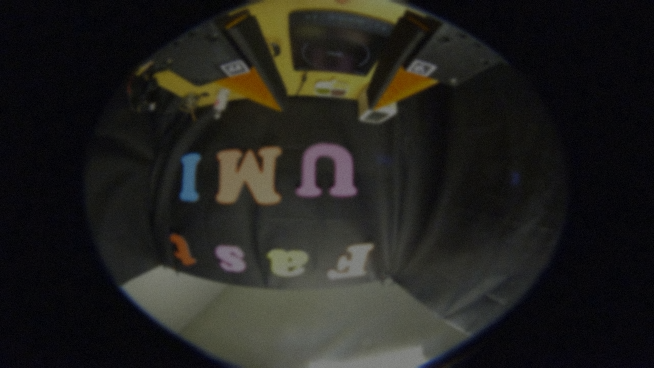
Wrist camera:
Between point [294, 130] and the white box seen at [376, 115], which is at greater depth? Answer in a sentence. Of point [294, 130] and the white box seen at [376, 115], the more distant from the viewpoint is point [294, 130].
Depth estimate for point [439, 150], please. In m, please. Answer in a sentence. The distance from the camera to point [439, 150] is 0.616 m.
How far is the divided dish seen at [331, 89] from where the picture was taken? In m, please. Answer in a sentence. From where the picture was taken, the divided dish seen at [331, 89] is about 0.643 m away.
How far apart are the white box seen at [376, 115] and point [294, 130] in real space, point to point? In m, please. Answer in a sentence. The straight-line distance between the white box seen at [376, 115] and point [294, 130] is 0.384 m.
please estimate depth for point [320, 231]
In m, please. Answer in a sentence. From the lens, point [320, 231] is about 0.757 m away.
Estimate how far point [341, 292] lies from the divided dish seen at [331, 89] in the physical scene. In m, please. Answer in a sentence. The vector from the divided dish seen at [331, 89] to point [341, 292] has a length of 2.157 m.
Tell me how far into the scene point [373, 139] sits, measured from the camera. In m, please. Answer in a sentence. From the lens, point [373, 139] is about 0.804 m away.
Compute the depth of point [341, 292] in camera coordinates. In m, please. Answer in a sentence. Point [341, 292] is at a depth of 1.511 m.
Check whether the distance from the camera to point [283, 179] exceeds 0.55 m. Yep.
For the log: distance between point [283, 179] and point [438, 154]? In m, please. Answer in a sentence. Between point [283, 179] and point [438, 154], the distance is 0.731 m.
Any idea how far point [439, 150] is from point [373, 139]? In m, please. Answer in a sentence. A straight line from point [439, 150] to point [373, 139] would be 0.346 m long.
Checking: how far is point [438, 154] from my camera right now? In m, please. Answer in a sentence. The depth of point [438, 154] is 0.625 m.
